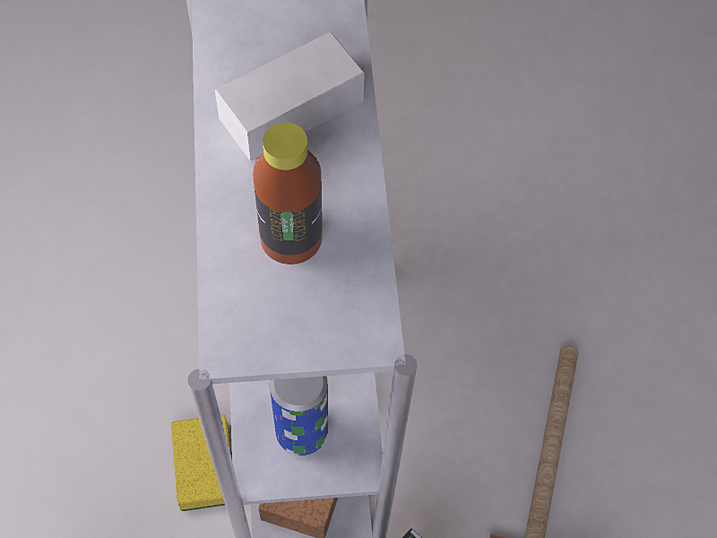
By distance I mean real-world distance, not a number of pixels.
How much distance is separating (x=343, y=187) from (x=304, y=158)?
13.6cm

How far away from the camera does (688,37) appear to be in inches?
70.65

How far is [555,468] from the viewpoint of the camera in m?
1.429

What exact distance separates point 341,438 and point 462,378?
0.421m

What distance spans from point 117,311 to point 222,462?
0.643 m

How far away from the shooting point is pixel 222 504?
4.640ft

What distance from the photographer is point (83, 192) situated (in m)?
1.632

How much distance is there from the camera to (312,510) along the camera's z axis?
135.1 cm

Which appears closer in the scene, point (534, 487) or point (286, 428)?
point (286, 428)

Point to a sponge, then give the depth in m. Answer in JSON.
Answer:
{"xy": [194, 466], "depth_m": 1.405}

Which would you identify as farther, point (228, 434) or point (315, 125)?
point (228, 434)

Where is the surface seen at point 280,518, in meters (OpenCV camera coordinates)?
(-0.097, 0.308, 1.362)

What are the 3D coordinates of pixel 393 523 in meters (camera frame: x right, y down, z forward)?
(0.045, 0.325, 1.413)

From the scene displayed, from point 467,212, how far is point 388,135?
176 mm

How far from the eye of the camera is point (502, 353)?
5.008 ft

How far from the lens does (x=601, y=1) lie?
1826mm

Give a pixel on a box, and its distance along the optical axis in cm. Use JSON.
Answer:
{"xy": [290, 92], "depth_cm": 87.5}

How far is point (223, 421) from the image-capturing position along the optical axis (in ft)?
4.704
